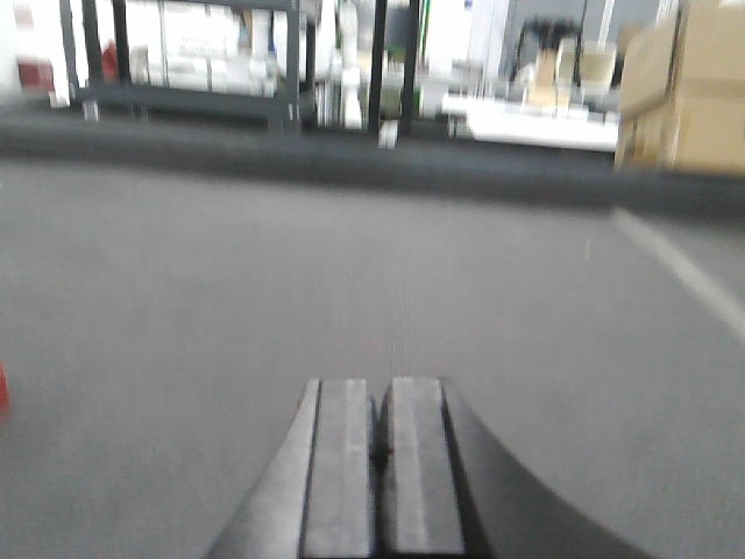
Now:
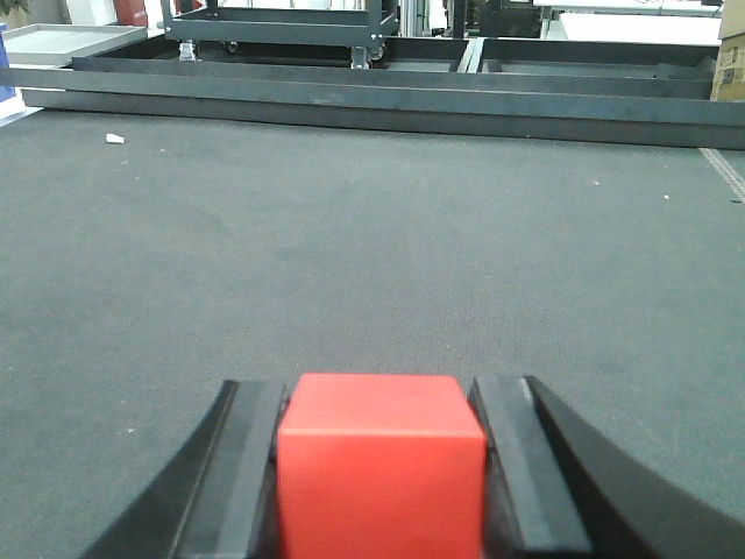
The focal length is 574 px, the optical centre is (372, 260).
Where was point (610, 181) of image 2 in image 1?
[529, 231]
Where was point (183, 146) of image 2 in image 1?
[71, 190]
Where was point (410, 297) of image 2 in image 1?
[324, 325]
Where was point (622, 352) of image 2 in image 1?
[563, 375]
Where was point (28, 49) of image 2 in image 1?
out of view
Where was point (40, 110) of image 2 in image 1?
out of view
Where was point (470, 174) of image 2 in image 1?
[389, 222]
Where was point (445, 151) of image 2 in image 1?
[363, 204]
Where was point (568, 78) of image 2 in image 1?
[481, 150]
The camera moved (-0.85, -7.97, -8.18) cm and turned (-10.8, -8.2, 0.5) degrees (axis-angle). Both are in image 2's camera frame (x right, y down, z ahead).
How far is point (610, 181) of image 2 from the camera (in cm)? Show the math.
In image 1: (529, 231)
Lens distortion: small
Without the rotation = (529, 231) rotated by (10.8, 8.2, -0.5) degrees = (627, 114)
Shift in y = 114 - 181 = -67 px
Pixels from centre = 114 - 260 = -146 px
Depth = (focal length * move down - pixels from centre * move ahead) / shift = (574 * (-7.97) - (-146) * (-8.18)) / (-67) = (-4574.78 - 1194.28) / (-67) = -5769.06 / (-67) = 86.1 cm
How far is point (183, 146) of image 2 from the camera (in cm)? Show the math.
In image 1: (71, 190)
Lens distortion: small
Without the rotation = (71, 190) rotated by (10.8, 8.2, -0.5) degrees = (159, 86)
Shift in y = 86 - 146 = -60 px
Pixels from centre = 86 - 260 = -174 px
Depth = (focal length * move down - pixels from centre * move ahead) / shift = (574 * (-7.97) - (-174) * (-8.18)) / (-60) = (-4574.78 - 1423.32) / (-60) = -5998.1 / (-60) = 100.0 cm
